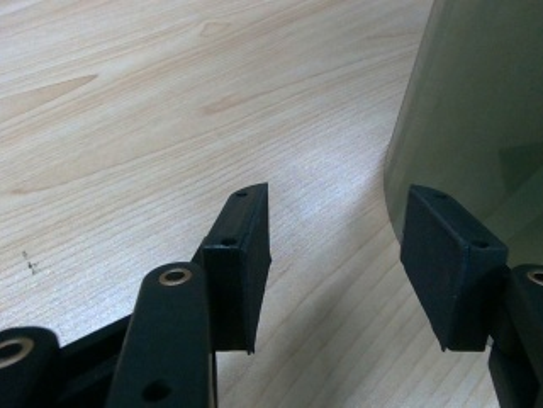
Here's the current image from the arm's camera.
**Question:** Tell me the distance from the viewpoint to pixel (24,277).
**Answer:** 0.149 m

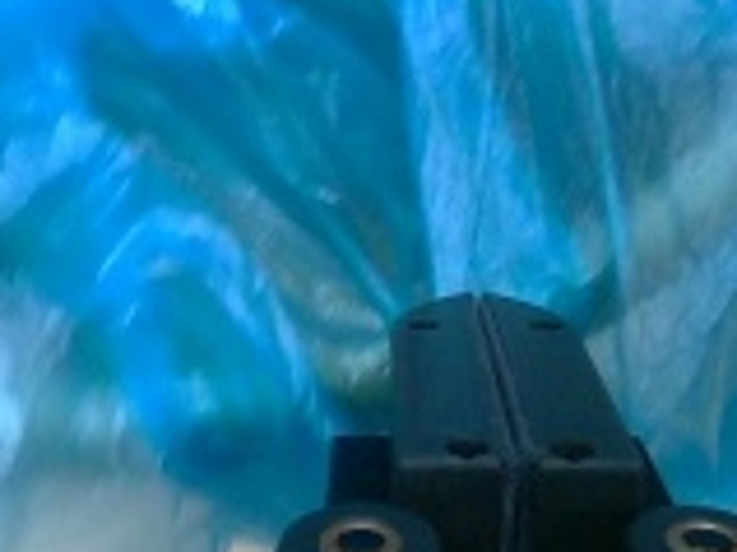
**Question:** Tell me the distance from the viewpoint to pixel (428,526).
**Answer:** 0.072 m

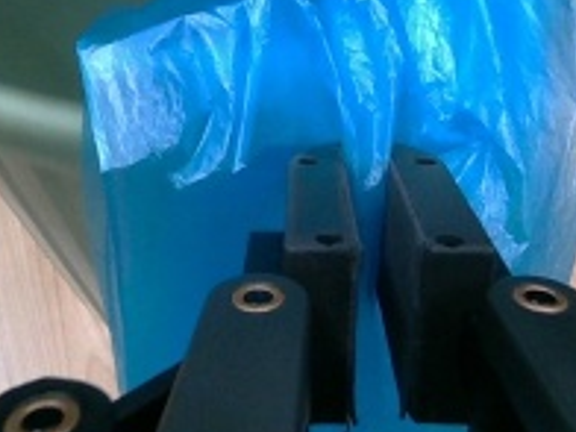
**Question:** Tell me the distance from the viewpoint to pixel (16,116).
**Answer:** 0.104 m

